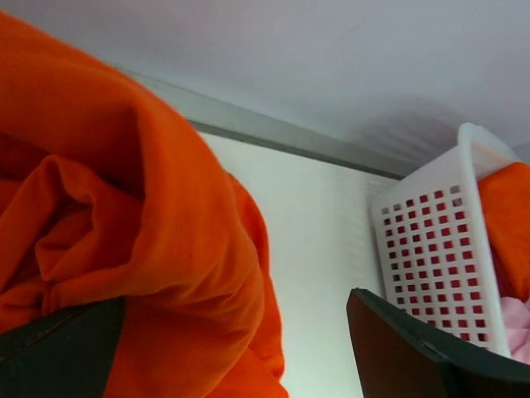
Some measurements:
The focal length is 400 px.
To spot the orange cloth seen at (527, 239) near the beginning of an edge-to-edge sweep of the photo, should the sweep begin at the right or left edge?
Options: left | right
right

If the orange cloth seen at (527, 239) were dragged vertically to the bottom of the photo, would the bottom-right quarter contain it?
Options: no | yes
yes

